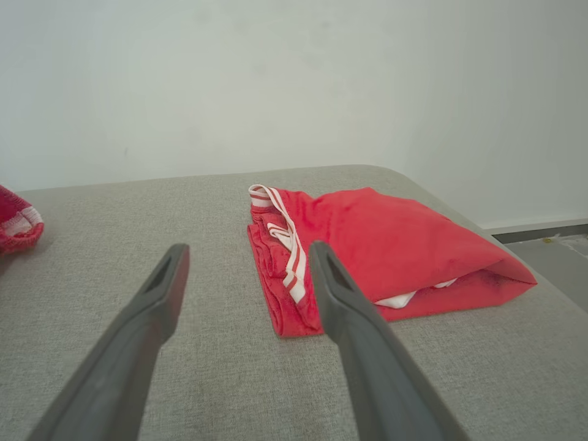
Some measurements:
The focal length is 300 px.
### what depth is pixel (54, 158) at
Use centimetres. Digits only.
53.2

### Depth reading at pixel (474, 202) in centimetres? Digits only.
81.9

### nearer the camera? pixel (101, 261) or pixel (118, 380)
pixel (118, 380)

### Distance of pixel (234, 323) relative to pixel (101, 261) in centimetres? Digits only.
14.5

